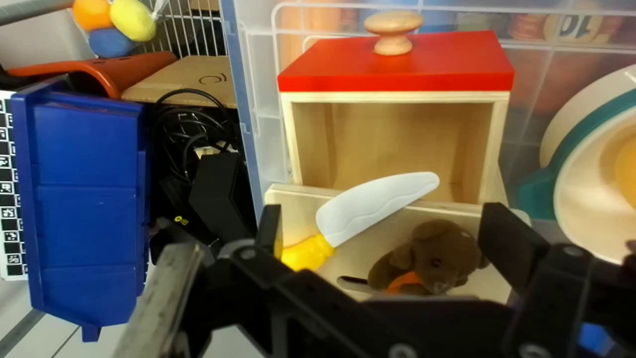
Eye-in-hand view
Does the open red-fronted drawer @ (343, 62) appear deeper in the image than the point at (98, 321)?
A: No B: Yes

A: No

Does the point at (503, 221) appear deeper in the image than the point at (613, 241)?
A: Yes B: No

B: No

Does the point at (458, 189) appear deeper in the image than the point at (76, 114)?
A: Yes B: No

B: No

Does the point at (291, 131) appear deeper in the image than the point at (67, 220)?
A: Yes B: No

B: No

Length of the straight line joining the point at (503, 221) and the open red-fronted drawer @ (343, 62)?
A: 36mm B: 121mm C: 66mm D: 20mm

B: 121mm

